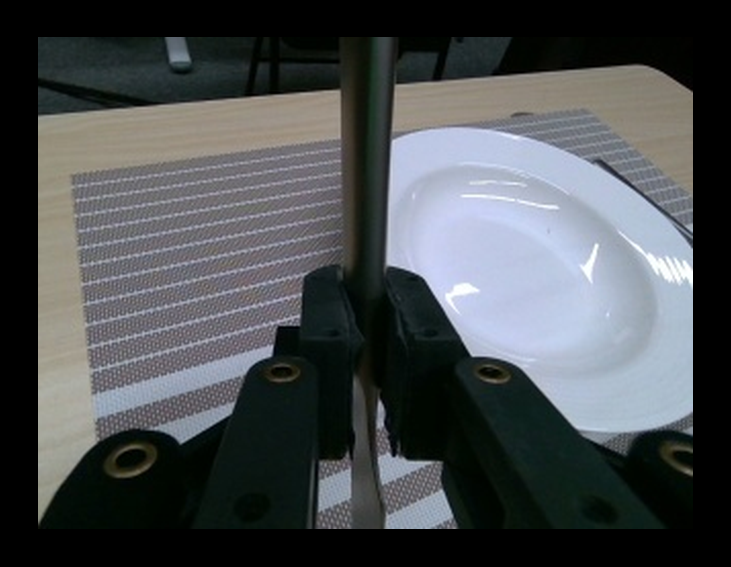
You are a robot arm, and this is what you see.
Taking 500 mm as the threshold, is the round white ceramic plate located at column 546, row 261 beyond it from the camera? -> No.
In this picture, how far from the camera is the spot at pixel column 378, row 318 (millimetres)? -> 94
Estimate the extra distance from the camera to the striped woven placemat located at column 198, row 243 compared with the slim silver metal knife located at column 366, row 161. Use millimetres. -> 170
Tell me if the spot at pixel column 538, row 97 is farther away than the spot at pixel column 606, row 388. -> Yes.
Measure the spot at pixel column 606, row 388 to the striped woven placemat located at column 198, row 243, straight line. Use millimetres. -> 221
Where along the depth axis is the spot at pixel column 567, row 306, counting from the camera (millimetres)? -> 271
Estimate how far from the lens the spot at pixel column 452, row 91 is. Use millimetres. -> 419
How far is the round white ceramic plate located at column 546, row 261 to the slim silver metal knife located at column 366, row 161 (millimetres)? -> 241
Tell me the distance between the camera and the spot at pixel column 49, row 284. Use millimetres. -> 212
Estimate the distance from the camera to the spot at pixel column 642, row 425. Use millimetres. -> 198
